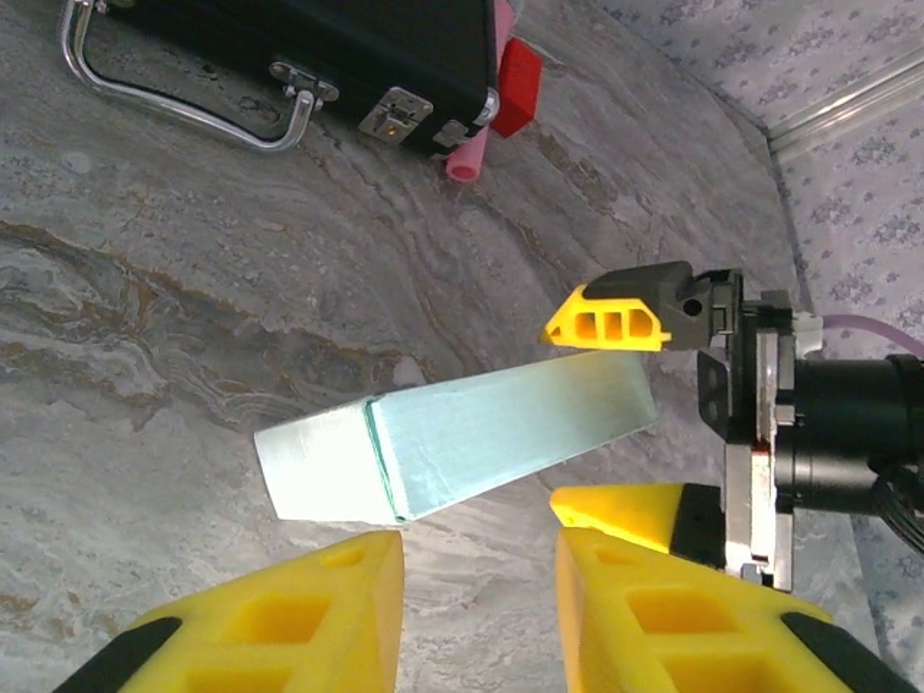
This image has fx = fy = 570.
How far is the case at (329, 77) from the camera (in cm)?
27.6
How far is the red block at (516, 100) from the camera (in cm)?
42.0
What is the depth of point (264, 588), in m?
0.070
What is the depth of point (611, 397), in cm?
25.0
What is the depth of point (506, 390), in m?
0.213
